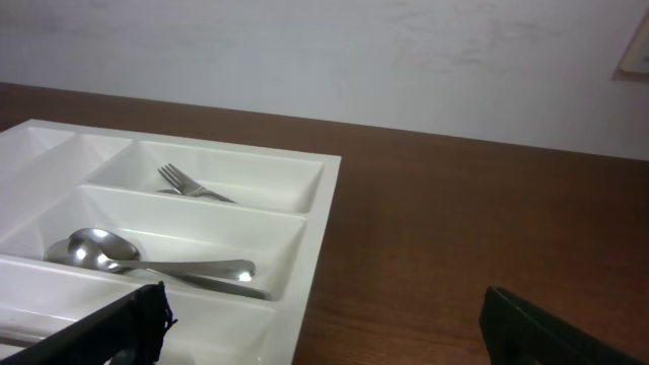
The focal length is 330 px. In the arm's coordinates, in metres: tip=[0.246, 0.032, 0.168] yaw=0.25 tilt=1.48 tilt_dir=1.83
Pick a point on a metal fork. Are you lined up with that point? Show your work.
Metal fork: at (181, 181)
Spot straight below the gripper: below the picture
Offset right in the picture ≈ -0.189 m
Offset up in the picture ≈ 0.304 m
Picture right, in the arm's axes = (cos(yaw), sin(yaw)) = (cos(0.25), sin(0.25)) = (0.969, 0.247)
Picture up, in the arm's axes = (-sin(yaw), cos(yaw)) = (-0.247, 0.969)
Move = offset right × picture right + offset up × picture up = -0.189 × (0.969, 0.247) + 0.304 × (-0.247, 0.969) = (-0.258, 0.248) m
Goal = tip + move = (0.246, 0.032) + (-0.258, 0.248) = (-0.012, 0.280) m
Distance to move = √((-0.258)² + 0.248²) = 0.358 m
Lined up (within 0.02 m)? 0.358 ≥ 0.02, so no
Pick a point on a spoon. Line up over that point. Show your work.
Spoon: at (97, 249)
Spot straight below the gripper: below the picture
Offset right in the picture ≈ -0.213 m
Offset up in the picture ≈ 0.166 m
Picture right, in the arm's axes = (cos(yaw), sin(yaw)) = (cos(0.25), sin(0.25)) = (0.969, 0.247)
Picture up, in the arm's axes = (-sin(yaw), cos(yaw)) = (-0.247, 0.969)
Move = offset right × picture right + offset up × picture up = -0.213 × (0.969, 0.247) + 0.166 × (-0.247, 0.969) = (-0.247, 0.108) m
Goal = tip + move = (0.246, 0.032) + (-0.247, 0.108) = (-0.001, 0.140) m
Distance to move = √((-0.247)² + 0.108²) = 0.270 m
Lined up before moving (within 0.02 m)? 0.270 ≥ 0.02, so no
